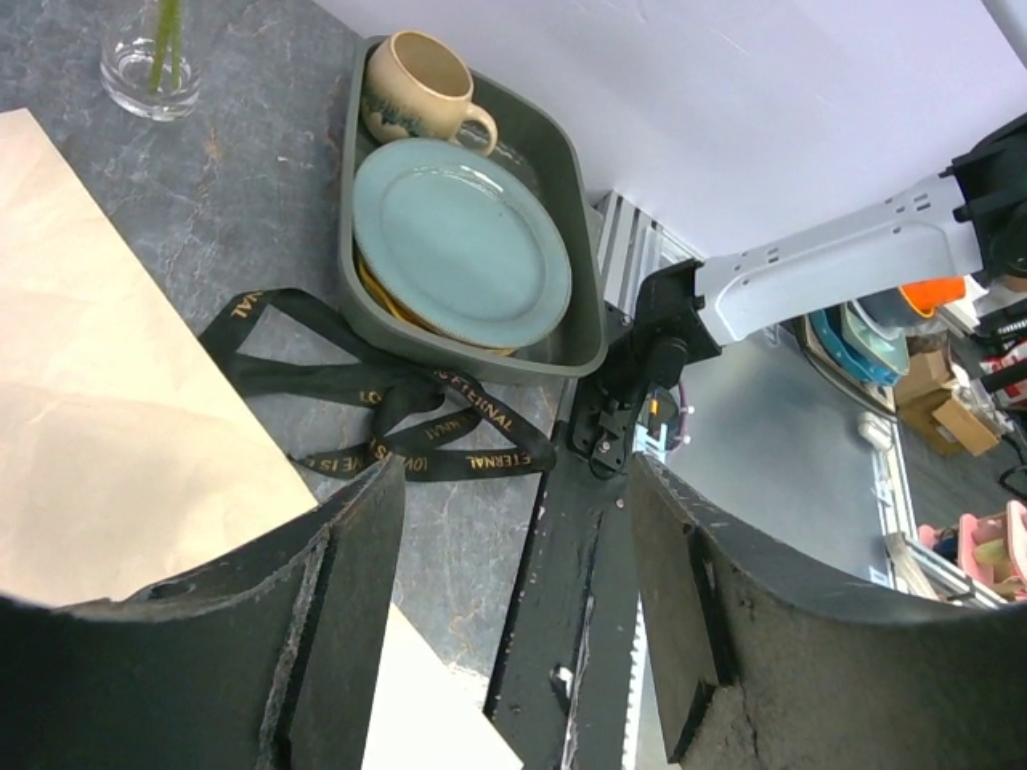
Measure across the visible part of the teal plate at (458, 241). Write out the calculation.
Physical span ≈ 21.6 cm
Edges: (362, 167), (559, 319)
Span in the image = sqrt((559 - 362)^2 + (319 - 167)^2) = 249 px
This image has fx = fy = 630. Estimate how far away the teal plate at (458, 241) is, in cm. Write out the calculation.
Distance = focal length * physical span / span in the image = 630 * 21.6 / 249 = 54.7 cm
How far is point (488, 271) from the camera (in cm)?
57.9
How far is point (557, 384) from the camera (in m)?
0.615
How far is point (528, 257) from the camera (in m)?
0.615
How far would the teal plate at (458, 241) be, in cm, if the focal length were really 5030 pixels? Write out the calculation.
Distance = focal length * physical span / span in the image = 5030 * 21.6 / 249 = 436.3 cm
